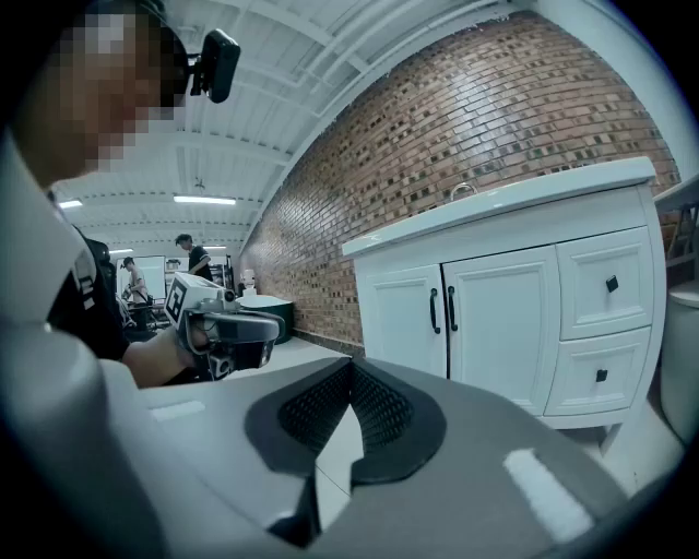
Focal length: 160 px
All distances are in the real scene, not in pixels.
Input: need distance the spot at pixel [493, 354] to the spot at pixel [320, 306]
Output: 1.63 m
Input: closest to cam between the spot at pixel [259, 237] and the spot at pixel [276, 270]?
Output: the spot at pixel [276, 270]
Input: Depth to the spot at pixel [339, 346], please.
Output: 1.58 m
Input: How much distance lies between the spot at pixel [339, 346] and the spot at pixel [259, 237], point to point?
Output: 3.41 m
Input: Can you estimate how far the spot at pixel [280, 169] is from the spot at pixel [276, 270]?
Output: 1.84 m
Input: Is the spot at pixel [280, 169] more in the foreground than the spot at pixel [493, 354]?
Output: no
